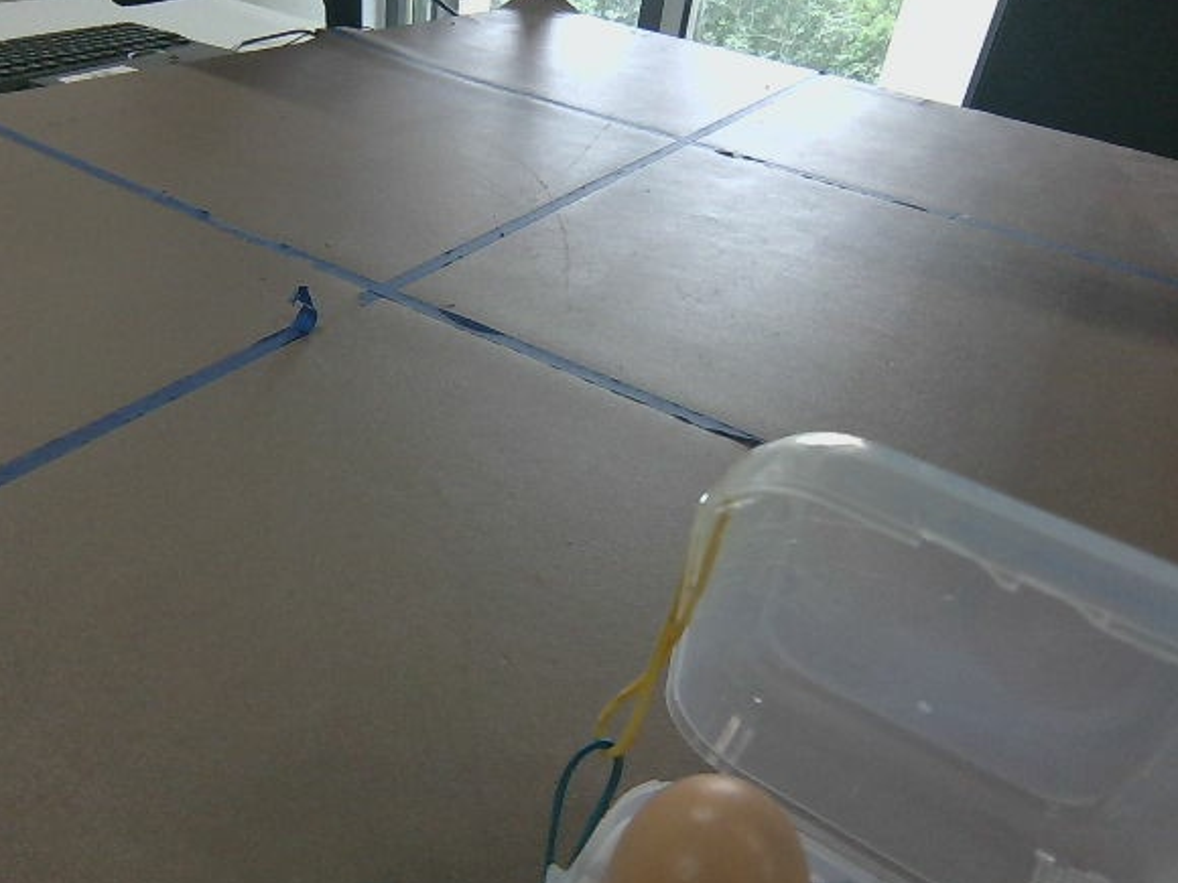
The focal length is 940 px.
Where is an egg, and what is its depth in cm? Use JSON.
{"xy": [709, 835], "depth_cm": 19.5}
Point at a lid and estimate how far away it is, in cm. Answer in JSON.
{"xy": [939, 666], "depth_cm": 27.5}
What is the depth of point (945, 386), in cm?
49.2
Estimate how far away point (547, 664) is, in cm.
30.2
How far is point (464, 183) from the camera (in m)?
0.660
